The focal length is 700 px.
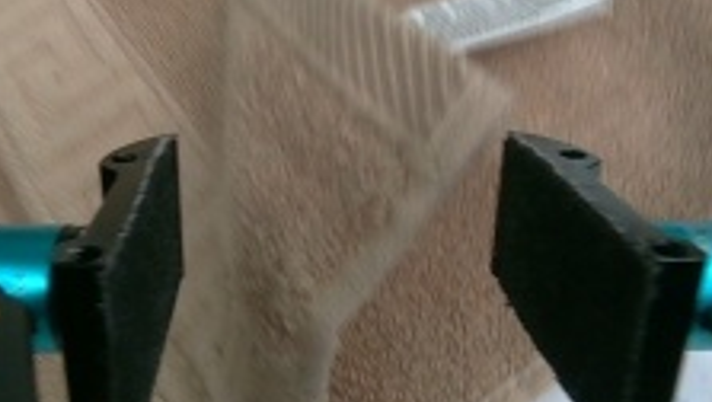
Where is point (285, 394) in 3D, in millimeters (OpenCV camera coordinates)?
(-15, 40, 146)

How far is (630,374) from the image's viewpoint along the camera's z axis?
78mm

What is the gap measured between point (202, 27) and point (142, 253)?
0.127m

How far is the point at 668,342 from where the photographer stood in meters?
0.077

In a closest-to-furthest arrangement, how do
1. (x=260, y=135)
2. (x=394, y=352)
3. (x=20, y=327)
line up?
(x=20, y=327) → (x=394, y=352) → (x=260, y=135)

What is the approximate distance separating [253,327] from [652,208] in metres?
0.098

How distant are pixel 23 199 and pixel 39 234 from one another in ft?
0.371

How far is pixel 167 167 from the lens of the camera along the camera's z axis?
0.327 feet

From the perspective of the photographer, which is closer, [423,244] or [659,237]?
[659,237]

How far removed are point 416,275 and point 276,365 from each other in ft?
0.127

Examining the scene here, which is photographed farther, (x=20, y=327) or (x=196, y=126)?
(x=196, y=126)

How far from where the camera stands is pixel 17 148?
0.602 ft

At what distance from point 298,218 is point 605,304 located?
94 mm

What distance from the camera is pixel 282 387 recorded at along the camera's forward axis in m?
0.147

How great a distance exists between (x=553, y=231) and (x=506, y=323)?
0.238 ft

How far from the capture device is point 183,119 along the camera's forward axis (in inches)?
7.22

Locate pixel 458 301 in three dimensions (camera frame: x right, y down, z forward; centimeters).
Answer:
(2.2, 2.2, 16.2)

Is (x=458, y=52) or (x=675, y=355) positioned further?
(x=458, y=52)

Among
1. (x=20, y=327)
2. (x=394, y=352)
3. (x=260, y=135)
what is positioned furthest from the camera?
(x=260, y=135)

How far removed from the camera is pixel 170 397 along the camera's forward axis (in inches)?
6.26

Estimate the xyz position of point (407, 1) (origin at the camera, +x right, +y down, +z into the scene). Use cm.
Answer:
(1.4, -5.7, 19.9)

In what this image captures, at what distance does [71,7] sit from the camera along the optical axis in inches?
7.83

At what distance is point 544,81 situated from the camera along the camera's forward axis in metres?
0.187
